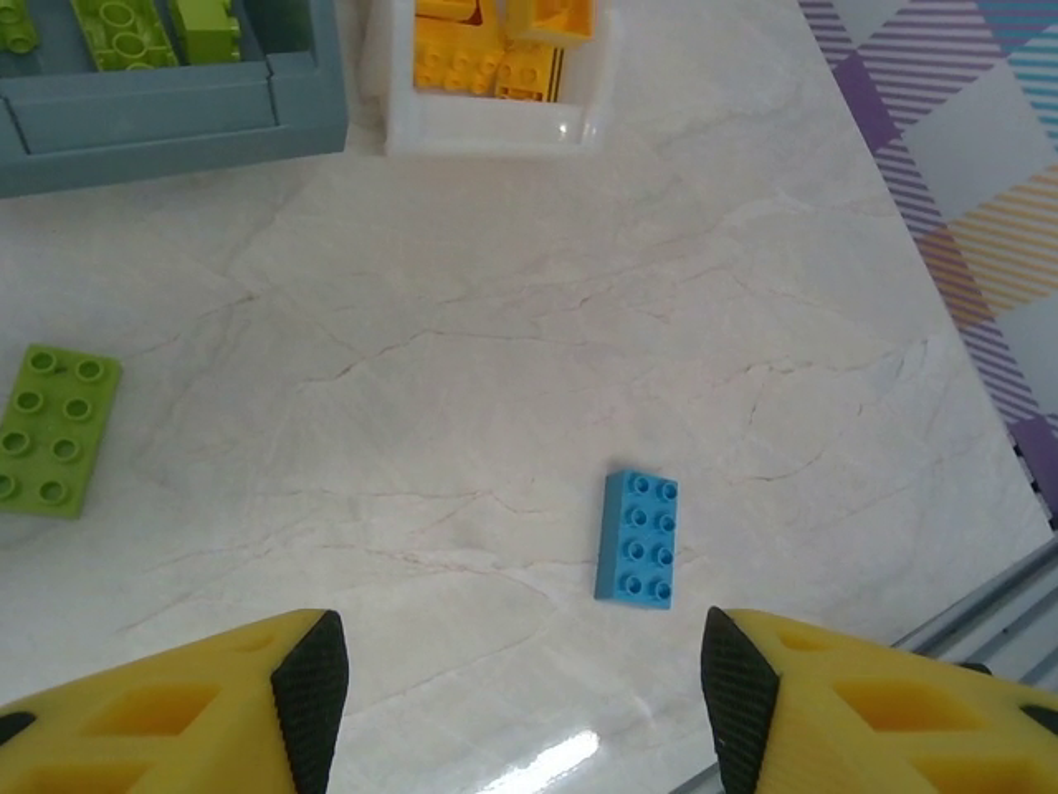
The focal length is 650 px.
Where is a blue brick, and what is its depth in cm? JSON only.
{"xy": [640, 536], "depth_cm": 31.3}
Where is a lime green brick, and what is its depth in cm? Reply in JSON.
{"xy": [50, 427], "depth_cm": 24.4}
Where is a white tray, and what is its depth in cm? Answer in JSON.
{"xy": [498, 131], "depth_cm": 32.9}
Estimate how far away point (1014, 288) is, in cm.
51.4
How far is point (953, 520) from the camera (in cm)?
42.7
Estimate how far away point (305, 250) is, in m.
0.312
